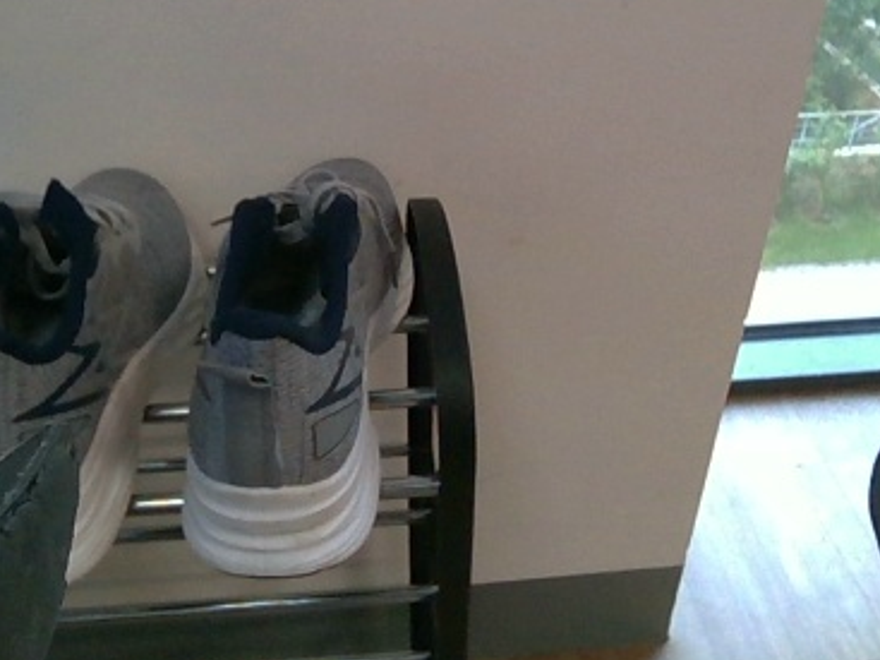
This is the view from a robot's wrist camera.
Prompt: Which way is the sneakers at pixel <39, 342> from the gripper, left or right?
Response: I'd say left.

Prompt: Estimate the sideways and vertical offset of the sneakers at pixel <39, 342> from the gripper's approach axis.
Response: Shift 16.3 centimeters left and 17.1 centimeters down.

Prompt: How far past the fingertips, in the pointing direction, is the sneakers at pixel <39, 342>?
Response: 25.7 centimeters more.

